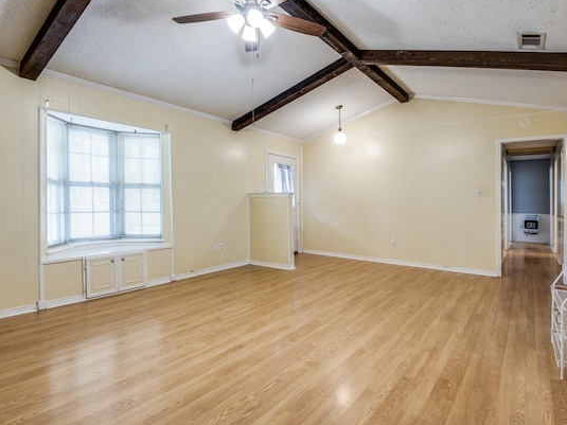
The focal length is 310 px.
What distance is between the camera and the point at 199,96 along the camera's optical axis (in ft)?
15.7

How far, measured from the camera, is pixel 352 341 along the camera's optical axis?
2668 mm

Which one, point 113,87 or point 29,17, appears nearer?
point 29,17

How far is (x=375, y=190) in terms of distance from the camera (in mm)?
6059

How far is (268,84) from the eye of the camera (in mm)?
4737

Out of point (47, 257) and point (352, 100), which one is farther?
point (352, 100)

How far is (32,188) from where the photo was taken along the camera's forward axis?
3698 mm

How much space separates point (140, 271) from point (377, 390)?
3685mm

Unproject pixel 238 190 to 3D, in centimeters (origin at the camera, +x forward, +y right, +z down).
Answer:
(599, -82, -42)

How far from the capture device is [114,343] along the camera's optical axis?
2.80 m

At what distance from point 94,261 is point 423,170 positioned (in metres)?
5.24

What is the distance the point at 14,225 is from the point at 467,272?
20.2ft

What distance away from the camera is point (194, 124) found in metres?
5.24

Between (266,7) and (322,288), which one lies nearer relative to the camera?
(266,7)

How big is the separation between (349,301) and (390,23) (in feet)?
10.1

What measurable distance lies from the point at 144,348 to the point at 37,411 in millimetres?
821

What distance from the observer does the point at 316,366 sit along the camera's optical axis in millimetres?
2301

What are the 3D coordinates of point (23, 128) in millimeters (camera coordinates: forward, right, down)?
(3636, -2833, -920)

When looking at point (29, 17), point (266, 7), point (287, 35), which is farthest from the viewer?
point (287, 35)

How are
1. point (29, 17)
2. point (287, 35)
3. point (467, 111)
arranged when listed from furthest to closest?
1. point (467, 111)
2. point (287, 35)
3. point (29, 17)

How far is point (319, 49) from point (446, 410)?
400cm

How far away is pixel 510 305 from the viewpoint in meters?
3.43

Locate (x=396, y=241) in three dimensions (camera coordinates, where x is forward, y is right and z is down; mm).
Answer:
(5789, 2158, 540)
